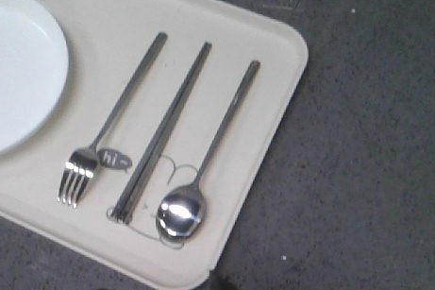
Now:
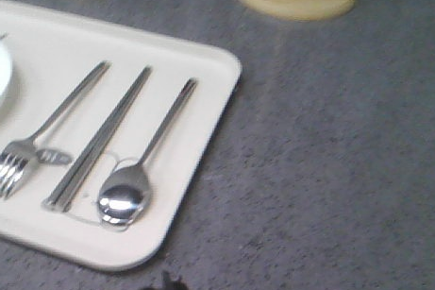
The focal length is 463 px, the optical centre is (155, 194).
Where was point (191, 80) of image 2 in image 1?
[252, 65]
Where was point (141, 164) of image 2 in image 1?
[196, 180]
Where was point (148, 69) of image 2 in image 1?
[208, 46]
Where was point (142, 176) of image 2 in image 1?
[197, 191]
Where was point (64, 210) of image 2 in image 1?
[127, 222]
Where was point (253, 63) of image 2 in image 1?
[323, 36]
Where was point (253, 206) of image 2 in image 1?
[300, 227]
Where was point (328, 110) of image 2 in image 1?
[396, 108]
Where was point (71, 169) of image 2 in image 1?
[131, 179]
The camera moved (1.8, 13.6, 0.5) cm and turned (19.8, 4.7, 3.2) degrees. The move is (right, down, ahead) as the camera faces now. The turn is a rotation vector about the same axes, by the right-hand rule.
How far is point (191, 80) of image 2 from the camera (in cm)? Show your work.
Same point in image 1: (252, 65)
Lens distortion: small
Corrected for the turn = (252, 65) rotated by (-19.8, -4.7, -3.2) degrees = (207, 225)
Shift in y = 225 - 80 = 145 px
Pixels from centre = 225 - 194 = 31 px
Depth = (focal length · move down - pixels from centre · move ahead) / shift = (463 · 13.6 - 31 · 0.5) / 145 = (6296.8 - 15.5) / 145 = 6281.3 / 145 = 43.3 cm
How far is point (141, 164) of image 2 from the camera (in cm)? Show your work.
Same point in image 1: (196, 180)
Lens distortion: small
Corrected for the turn = (196, 180) rotated by (-19.8, -4.7, -3.2) degrees = (162, 343)
Shift in y = 343 - 164 = 179 px
Pixels from centre = 343 - 194 = 149 px
Depth = (focal length · move down - pixels from centre · move ahead) / shift = (463 · 13.6 - 149 · 0.5) / 179 = (6296.8 - 74.5) / 179 = 6222.3 / 179 = 34.8 cm
